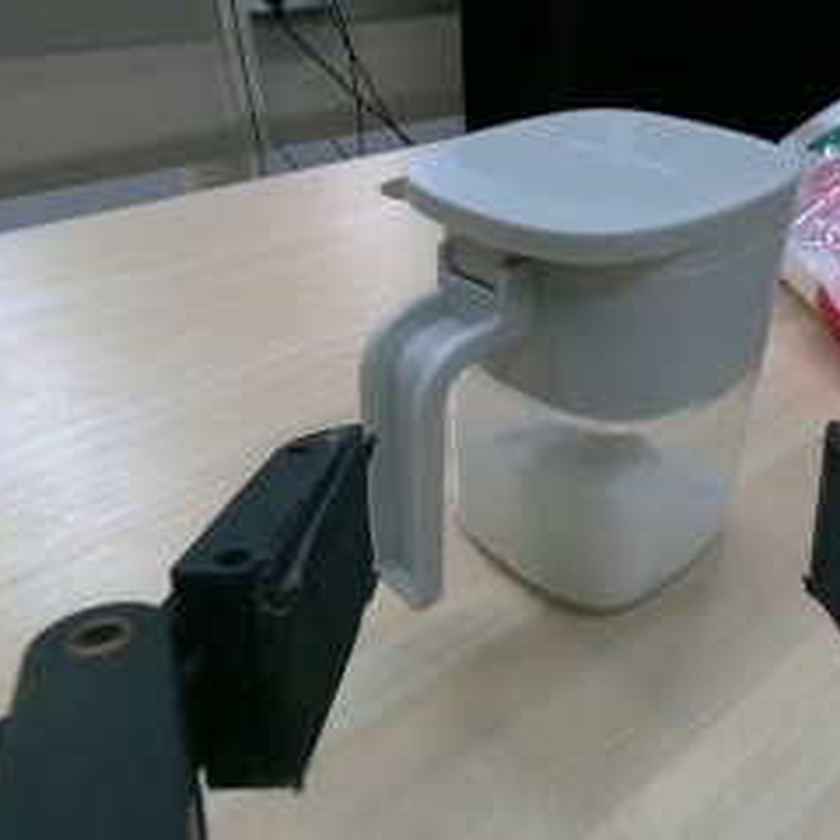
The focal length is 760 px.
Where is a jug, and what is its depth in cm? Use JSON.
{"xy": [610, 211], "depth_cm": 15.0}
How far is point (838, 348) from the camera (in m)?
0.336
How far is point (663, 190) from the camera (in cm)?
16.0
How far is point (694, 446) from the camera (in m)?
0.190
